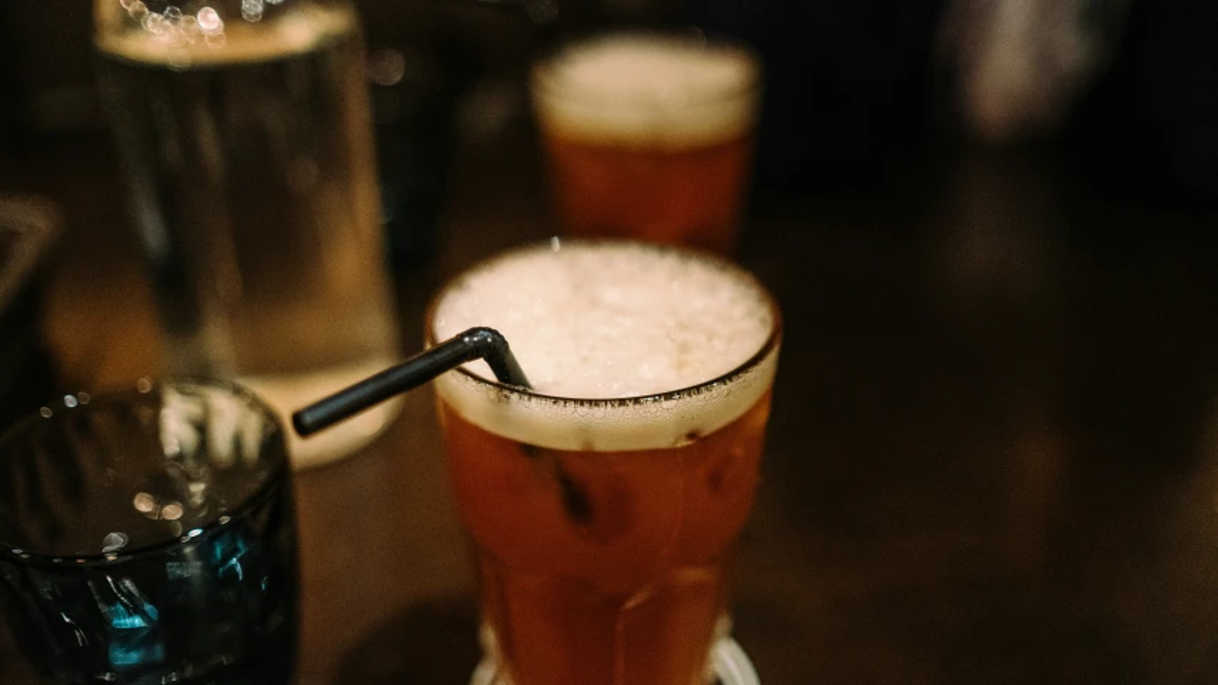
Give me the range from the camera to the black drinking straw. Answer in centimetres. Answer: 38.2
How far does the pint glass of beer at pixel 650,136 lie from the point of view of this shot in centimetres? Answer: 58.5
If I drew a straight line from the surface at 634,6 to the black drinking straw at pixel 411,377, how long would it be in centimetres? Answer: 45.6
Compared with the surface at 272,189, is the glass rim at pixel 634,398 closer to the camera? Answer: Yes.
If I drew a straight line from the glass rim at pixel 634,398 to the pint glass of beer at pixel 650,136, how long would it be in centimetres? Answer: 21.2
